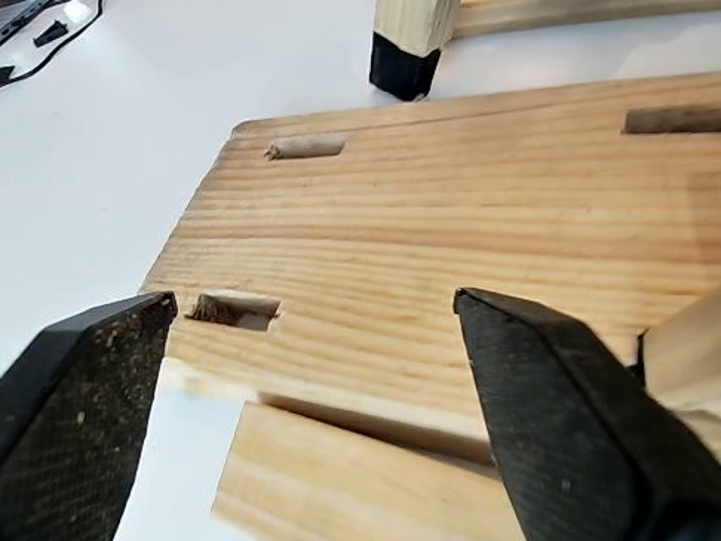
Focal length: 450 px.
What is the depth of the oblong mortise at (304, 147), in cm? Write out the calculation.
Real span ≈ 4.1 cm
Endpoints: (265, 150), (344, 144)
Apparent span = √((344 - 265)² + (150 - 144)²) = 79 px
Depth = focal length × real span / apparent span = 450 × 4.1 / 79 = 23.4 cm
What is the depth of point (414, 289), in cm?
14.8
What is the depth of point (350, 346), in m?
0.145
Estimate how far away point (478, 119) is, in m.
0.187
